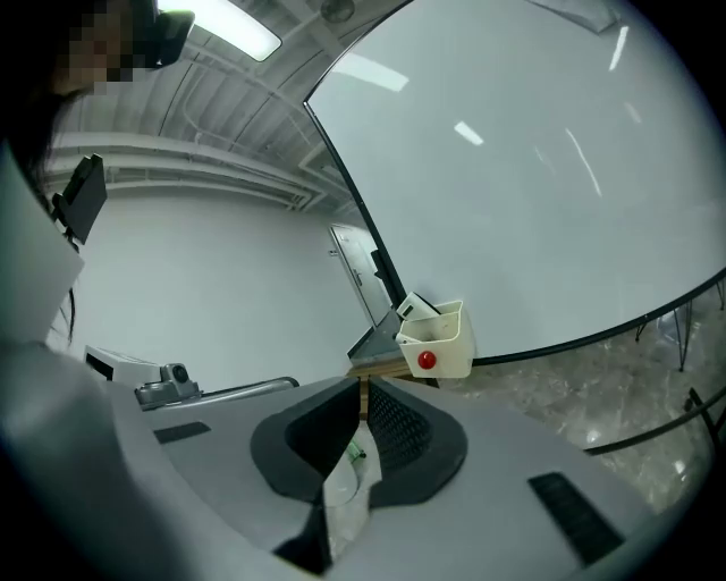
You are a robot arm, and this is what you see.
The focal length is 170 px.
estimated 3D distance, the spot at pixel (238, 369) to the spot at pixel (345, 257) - 232.0 centimeters
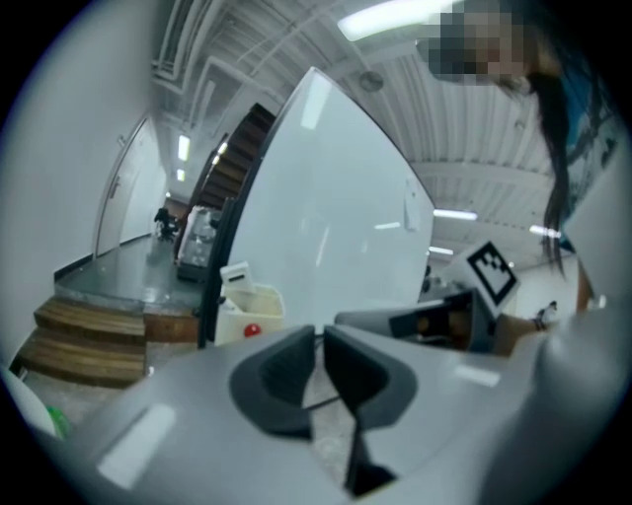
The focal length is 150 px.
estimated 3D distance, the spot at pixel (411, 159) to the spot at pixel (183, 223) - 404.6 centimeters
